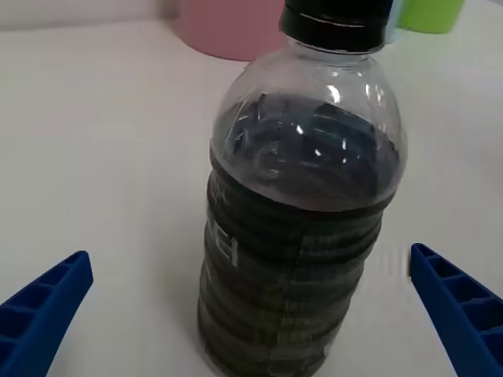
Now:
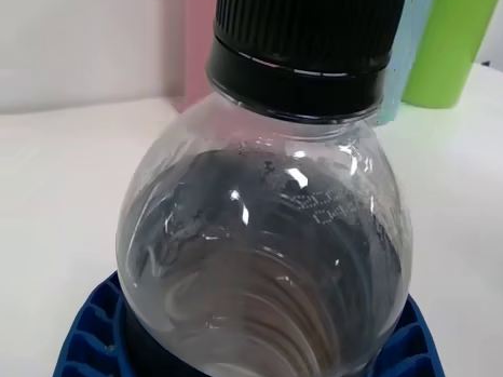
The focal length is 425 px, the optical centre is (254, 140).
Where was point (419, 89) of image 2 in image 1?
[415, 13]
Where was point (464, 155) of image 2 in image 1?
[460, 73]
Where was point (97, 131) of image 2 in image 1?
[92, 48]
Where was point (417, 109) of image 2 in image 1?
[413, 35]
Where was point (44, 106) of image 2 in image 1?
[36, 25]
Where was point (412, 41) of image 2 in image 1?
out of view
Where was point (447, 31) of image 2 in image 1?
out of view
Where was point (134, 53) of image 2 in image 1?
out of view
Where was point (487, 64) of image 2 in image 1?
out of view
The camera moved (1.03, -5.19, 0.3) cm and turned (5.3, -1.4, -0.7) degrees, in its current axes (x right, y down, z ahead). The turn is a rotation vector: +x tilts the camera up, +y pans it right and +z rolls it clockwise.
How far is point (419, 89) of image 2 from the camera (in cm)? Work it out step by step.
Same point in image 1: (415, 13)
Lens distortion: small
With the camera's turn undone = (415, 13) rotated by (-5.3, 1.4, 0.7) degrees = (424, 56)
Disparity in y = 56 - 89 = -33 px
Pixels from centre = 56 - 140 = -84 px
Depth = (focal length * move down - pixels from centre * move ahead) / disparity = (425 * (-5.19) - (-84) * 0.3) / (-33) = (-2205.75 - (-25.2)) / (-33) = -2180.55 / (-33) = 66.1 cm
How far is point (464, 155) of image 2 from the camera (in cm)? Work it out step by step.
Same point in image 1: (460, 73)
Lens distortion: small
With the camera's turn undone = (460, 73) rotated by (-5.3, 1.4, 0.7) degrees = (471, 115)
Disparity in y = 115 - 155 = -40 px
Pixels from centre = 115 - 140 = -25 px
Depth = (focal length * move down - pixels from centre * move ahead) / disparity = (425 * (-5.19) - (-25) * 0.3) / (-40) = (-2205.75 - (-7.5)) / (-40) = -2198.25 / (-40) = 55.0 cm
